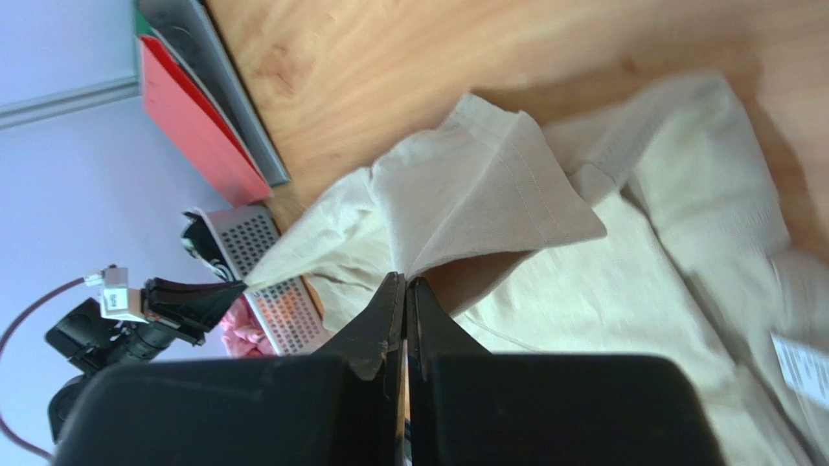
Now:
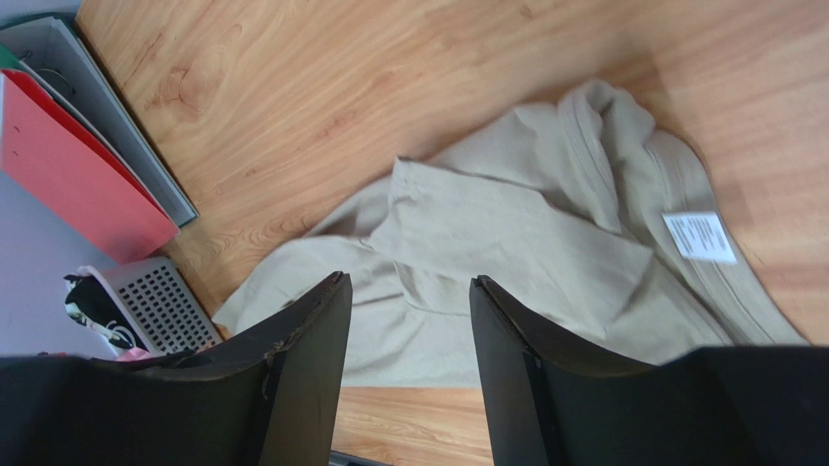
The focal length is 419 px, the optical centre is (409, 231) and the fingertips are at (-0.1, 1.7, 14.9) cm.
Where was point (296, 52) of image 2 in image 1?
[381, 54]
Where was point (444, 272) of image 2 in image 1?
[509, 300]
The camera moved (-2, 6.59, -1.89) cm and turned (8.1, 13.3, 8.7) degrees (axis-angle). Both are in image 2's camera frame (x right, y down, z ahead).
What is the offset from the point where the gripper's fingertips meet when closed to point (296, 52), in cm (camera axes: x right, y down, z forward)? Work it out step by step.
In image 1: (381, 54)
Lens distortion: small
Corrected for the turn = (381, 54) rotated by (-8.1, -13.3, -8.7) degrees = (261, 127)
Shift in y = 127 − 52 = 75 px
Pixels from centre = 127 − 231 = -104 px
Depth = (focal length × move down − pixels from centre × move ahead) / shift = (419 × 6.59 − (-104) × (-1.89)) / 75 = (2761.21 − 196.56) / 75 = 2564.65 / 75 = 34.2 cm
Right of the camera ≈ -9.2 cm
Down from the camera ≈ -14.8 cm
From the fingertips = (right, down, depth) − fingertips = (-9.2, -14.8, 34.2) − (-0.1, 1.7, 14.9) = (-9.1, -16.5, 19.3) cm
Would the fingertips close on that exact spot? no
